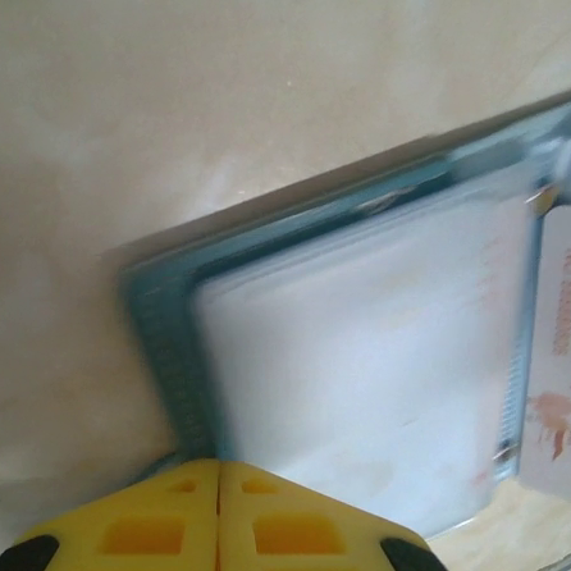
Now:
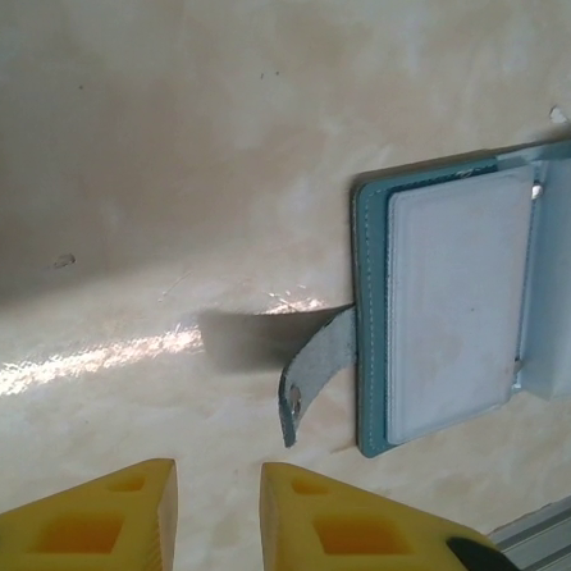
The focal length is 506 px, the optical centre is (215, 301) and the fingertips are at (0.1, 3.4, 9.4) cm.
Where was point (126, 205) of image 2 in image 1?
out of view
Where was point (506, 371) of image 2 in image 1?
[478, 479]
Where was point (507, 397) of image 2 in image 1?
[485, 501]
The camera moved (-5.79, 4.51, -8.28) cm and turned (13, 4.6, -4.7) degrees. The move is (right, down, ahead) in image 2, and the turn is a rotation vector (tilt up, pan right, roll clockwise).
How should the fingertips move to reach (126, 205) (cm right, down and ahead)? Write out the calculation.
Same point in image 1: out of view, so can't triangulate
Depth ≈ 13.3 cm
Right of the camera = (x - centre x) × depth / focal length = (126 - 215) × 13.3 / 506 = -2.3 cm
Down from the camera = (y - centre y) × depth / focal length = (205 - 301) × 13.3 / 506 = -2.5 cm
From the fingertips = (right, down, depth) - fingertips = (-2.3, -2.5, 13.3) - (0.1, 3.4, 9.4) = (-2.4, -5.9, 3.9) cm
Between the fingers? no
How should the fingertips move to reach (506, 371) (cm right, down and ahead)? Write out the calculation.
Same point in image 1: (478, 479)
Lens distortion: small
With the camera's turn undone = (478, 479) rotated by (-13, -4.6, 4.7) degrees = (434, 634)
Disparity in y = 634 - 371 = 263 px
Pixels from centre = 634 - 301 = 333 px
Depth = (focal length × move down - pixels from centre × move ahead) / disparity = (506 × 4.51 - 333 × (-8.28)) / 263 = (2282.06 - (-2757.24)) / 263 = 5039.3 / 263 = 19.2 cm
Right of the camera ≈ 11.2 cm
Down from the camera ≈ 2.7 cm
From the fingertips = (right, down, depth) - fingertips = (11.2, 2.7, 19.2) - (0.1, 3.4, 9.4) = (11.1, -0.7, 9.8) cm
Between the fingers? no
